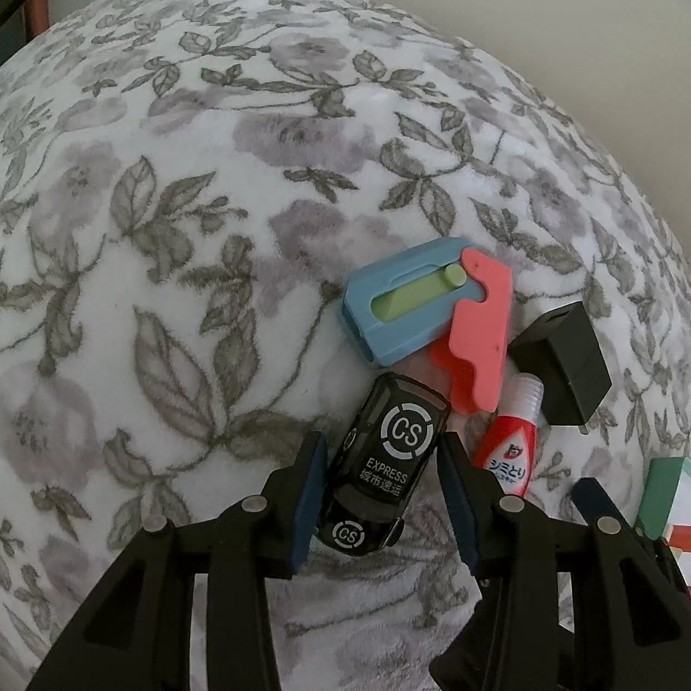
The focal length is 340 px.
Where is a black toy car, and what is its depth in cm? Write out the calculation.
Pixel: (380, 461)
Opposite edges: (338, 450), (418, 482)
Apparent size = √((418 - 338)² + (482 - 450)²) = 86 px
Physical size ≈ 3.0 cm
Depth = focal length · physical size / apparent size = 340 · 3.0 / 86 = 11.9 cm
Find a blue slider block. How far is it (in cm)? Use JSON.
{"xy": [397, 303], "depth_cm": 12.6}
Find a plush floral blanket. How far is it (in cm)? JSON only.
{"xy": [161, 253], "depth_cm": 11.4}
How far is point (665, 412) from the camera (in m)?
0.200
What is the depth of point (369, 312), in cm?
12.1
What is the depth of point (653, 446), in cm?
18.8
